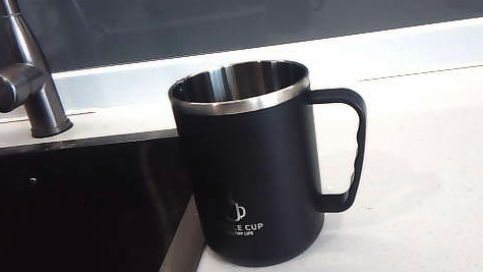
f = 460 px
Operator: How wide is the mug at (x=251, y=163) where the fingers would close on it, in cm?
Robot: 10.6 cm.
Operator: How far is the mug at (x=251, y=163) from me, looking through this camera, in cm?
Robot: 25.1 cm.
